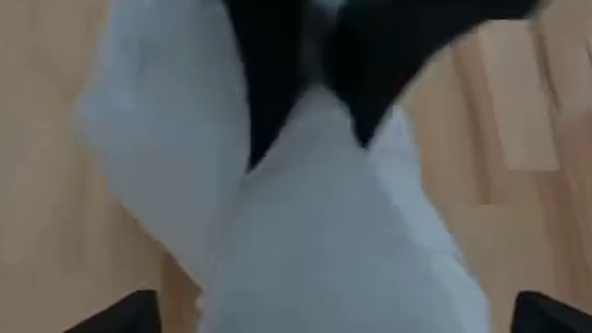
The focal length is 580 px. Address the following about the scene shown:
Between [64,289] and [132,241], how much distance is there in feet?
0.15

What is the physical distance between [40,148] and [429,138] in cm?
25.8

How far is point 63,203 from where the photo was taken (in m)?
0.35

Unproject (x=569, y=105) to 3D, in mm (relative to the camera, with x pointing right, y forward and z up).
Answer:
(203, 435, 44)

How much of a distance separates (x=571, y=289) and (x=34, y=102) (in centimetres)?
36.9

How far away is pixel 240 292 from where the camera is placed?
0.403 feet

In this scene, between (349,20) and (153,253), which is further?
(153,253)

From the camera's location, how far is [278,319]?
4.75 inches

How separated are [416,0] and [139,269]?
10.31 inches

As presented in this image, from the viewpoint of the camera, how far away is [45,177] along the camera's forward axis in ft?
1.16

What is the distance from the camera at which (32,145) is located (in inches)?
14.20

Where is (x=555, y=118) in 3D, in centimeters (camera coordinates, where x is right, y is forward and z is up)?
(18.9, 42.9, 3.4)

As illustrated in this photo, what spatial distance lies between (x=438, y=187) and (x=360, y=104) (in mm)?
262

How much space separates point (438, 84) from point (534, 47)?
91 millimetres

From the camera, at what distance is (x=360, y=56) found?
13.5 centimetres

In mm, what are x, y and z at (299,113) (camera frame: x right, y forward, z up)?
(1, 140, 13)

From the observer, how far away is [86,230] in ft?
1.12

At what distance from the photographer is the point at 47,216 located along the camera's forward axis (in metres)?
0.34

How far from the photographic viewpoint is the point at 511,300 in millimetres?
360
